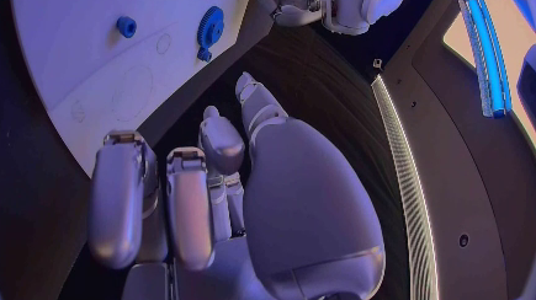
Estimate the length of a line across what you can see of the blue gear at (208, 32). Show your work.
Physical size ≈ 6.0 cm
Edges: (201, 47), (220, 9)
Size in the image = √((220 − 201)² + (47 − 9)²) = 42 px
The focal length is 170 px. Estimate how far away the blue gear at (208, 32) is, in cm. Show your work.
Depth = focal length × physical size ÷ size in the image = 170 × 6.0 ÷ 42 = 24.3 cm
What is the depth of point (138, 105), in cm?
18.6
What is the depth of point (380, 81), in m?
2.514
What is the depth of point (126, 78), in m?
0.145
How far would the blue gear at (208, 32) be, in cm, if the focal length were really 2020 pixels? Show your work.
Depth = focal length × physical size ÷ size in the image = 2020 × 6.0 ÷ 42 = 288.6 cm
